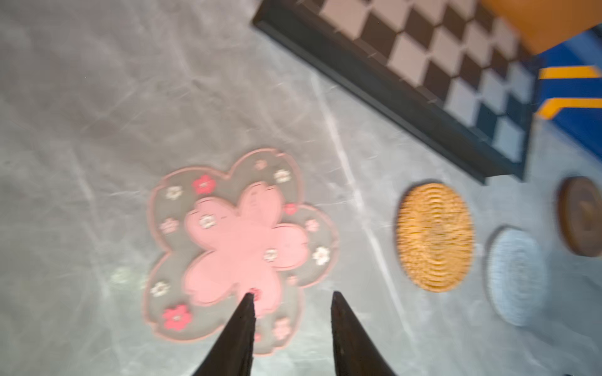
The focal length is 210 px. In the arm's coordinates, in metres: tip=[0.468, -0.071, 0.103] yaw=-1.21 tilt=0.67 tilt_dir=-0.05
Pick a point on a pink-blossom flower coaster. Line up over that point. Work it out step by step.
Pink-blossom flower coaster: at (239, 234)
Spot straight below the gripper: (259, 265)
Offset right in the image ≈ -0.016 m
Offset up in the image ≈ 0.024 m
Image right, in the arm's axes = (cos(yaw), sin(yaw)) = (cos(-1.21), sin(-1.21)) = (0.353, -0.936)
Image up, in the arm's axes = (-sin(yaw), cos(yaw)) = (0.936, 0.353)
Move = offset right × image right + offset up × image up = -0.016 × (0.353, -0.936) + 0.024 × (0.936, 0.353) = (0.017, 0.023) m
Target = tip + move = (0.468, -0.071) + (0.017, 0.023) = (0.485, -0.048) m
Length of the move = √(0.017² + 0.023²) = 0.029 m
Lined up to begin with (within 0.02 m)? 0.029 ≥ 0.02, so no
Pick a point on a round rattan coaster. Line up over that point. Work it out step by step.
Round rattan coaster: at (435, 235)
Spot straight below the gripper: (259, 265)
Offset right in the image ≈ 0.189 m
Offset up in the image ≈ 0.017 m
Image right, in the arm's axes = (cos(yaw), sin(yaw)) = (cos(-1.21), sin(-1.21)) = (0.353, -0.936)
Image up, in the arm's axes = (-sin(yaw), cos(yaw)) = (0.936, 0.353)
Move = offset right × image right + offset up × image up = 0.189 × (0.353, -0.936) + 0.017 × (0.936, 0.353) = (0.083, -0.171) m
Target = tip + move = (0.468, -0.071) + (0.083, -0.171) = (0.551, -0.242) m
Length of the move = √(0.083² + (-0.171)²) = 0.190 m
Lined up to begin with (within 0.02 m)? 0.190 ≥ 0.02, so no
